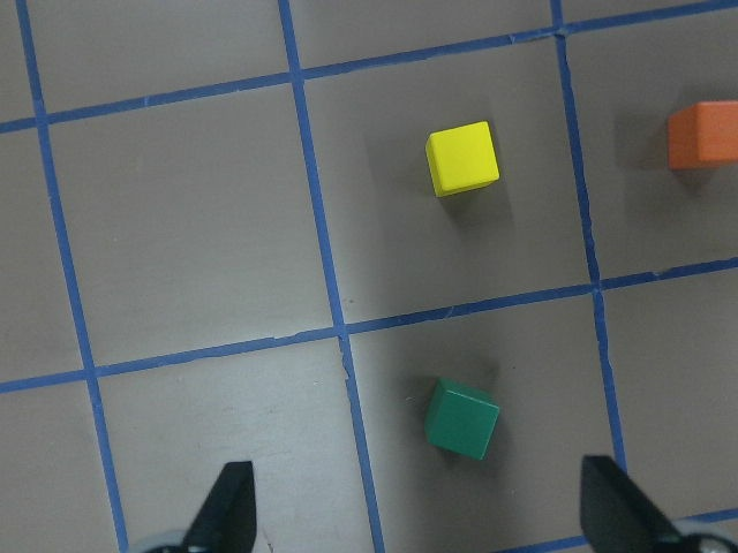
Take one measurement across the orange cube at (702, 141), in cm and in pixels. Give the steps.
Physical span ≈ 5.5 cm
Endpoints: (702, 101), (702, 167)
Apparent span = 167 - 101 = 66 px
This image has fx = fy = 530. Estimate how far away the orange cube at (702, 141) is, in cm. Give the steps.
Depth = focal length · physical span / apparent span = 530 · 5.5 / 66 = 44.2 cm
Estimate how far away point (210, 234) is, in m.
0.495
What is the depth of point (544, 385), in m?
0.502
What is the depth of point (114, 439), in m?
0.504
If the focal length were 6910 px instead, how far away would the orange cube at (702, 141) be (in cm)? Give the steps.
Depth = focal length · physical span / apparent span = 6910 · 5.5 / 66 = 575.8 cm
